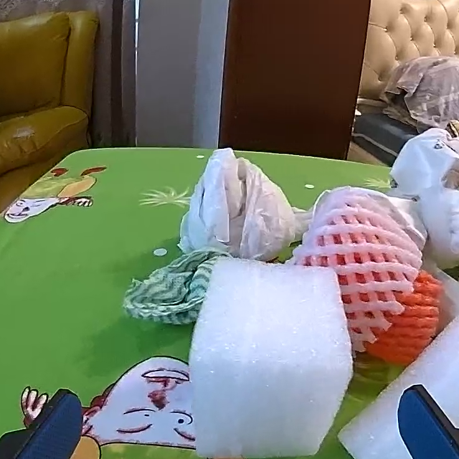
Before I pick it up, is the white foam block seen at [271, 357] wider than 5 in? No.
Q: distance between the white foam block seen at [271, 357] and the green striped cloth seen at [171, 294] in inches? 3.7 in.
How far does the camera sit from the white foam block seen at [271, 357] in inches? 4.7 in.
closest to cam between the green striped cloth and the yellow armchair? The green striped cloth.
